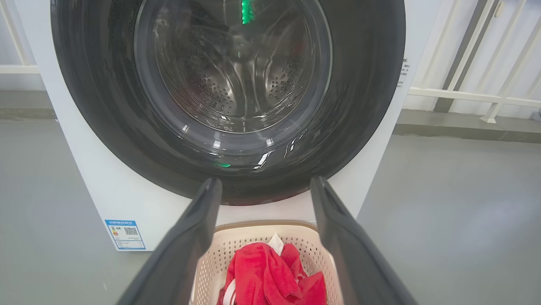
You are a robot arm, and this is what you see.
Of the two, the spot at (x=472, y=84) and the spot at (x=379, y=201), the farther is the spot at (x=472, y=84).
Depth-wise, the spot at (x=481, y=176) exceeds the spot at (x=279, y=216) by 52.3 cm.
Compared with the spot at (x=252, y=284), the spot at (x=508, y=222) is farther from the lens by 41.2 cm.
